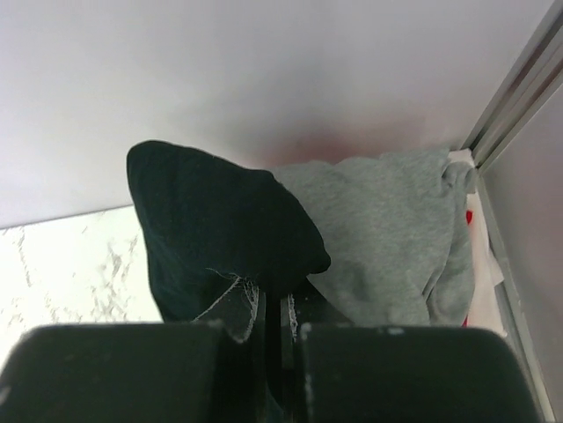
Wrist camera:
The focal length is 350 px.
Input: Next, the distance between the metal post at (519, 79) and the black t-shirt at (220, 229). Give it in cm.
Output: about 31.3cm
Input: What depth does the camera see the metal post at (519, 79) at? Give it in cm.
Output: about 30.2cm
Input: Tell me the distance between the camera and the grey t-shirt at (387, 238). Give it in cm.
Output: about 29.5cm
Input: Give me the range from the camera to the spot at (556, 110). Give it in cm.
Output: about 29.0cm
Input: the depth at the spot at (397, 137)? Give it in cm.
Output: about 40.3cm
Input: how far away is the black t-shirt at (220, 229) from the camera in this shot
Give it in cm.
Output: about 14.0cm
